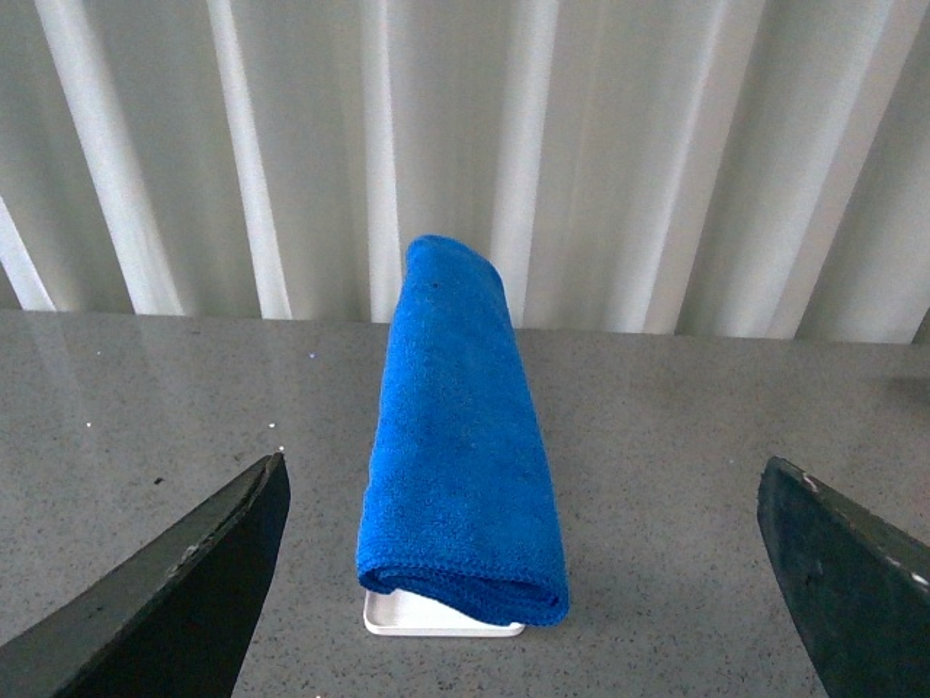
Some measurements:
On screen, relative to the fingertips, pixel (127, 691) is lower.
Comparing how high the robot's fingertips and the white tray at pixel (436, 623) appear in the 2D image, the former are higher.
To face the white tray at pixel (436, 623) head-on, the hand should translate 2.7 cm to the left and 26.8 cm down.
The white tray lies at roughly 37.6 cm from the camera.
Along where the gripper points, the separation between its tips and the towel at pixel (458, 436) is 18.7 cm.
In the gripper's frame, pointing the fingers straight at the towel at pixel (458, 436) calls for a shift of 1.2 cm to the left and 13.5 cm down.
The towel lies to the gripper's left.
